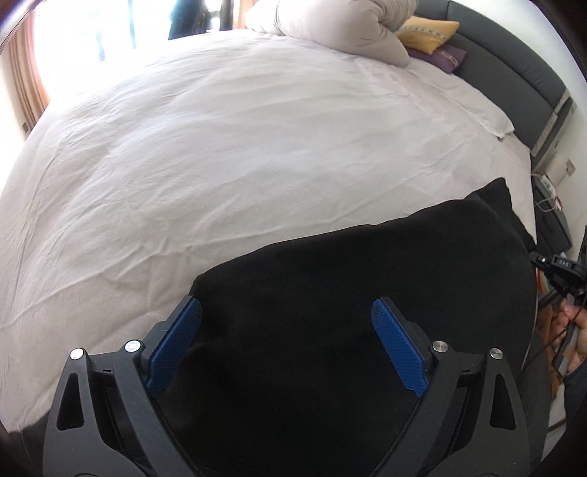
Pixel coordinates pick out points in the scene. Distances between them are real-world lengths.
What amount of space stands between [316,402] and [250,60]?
646 millimetres

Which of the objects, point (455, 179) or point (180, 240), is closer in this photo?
point (180, 240)

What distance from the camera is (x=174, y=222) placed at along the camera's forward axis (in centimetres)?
16.6

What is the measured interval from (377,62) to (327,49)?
0.212m

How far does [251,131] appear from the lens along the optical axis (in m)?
0.245

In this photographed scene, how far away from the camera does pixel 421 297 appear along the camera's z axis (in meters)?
0.155

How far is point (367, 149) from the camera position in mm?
258

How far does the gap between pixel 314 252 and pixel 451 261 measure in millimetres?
138

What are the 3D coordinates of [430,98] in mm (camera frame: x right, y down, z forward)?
(464, -450, 523)

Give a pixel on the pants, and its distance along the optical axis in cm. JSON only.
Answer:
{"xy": [349, 312], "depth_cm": 14.4}

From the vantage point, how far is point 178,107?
271mm

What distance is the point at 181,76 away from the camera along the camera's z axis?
357 mm

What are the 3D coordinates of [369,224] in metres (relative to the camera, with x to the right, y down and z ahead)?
(0.071, -0.012, 0.186)

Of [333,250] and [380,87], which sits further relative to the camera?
[380,87]

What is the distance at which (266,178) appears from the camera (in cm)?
20.4

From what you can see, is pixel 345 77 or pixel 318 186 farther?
pixel 345 77

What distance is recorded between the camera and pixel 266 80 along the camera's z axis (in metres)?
0.355

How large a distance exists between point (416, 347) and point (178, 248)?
15.8cm
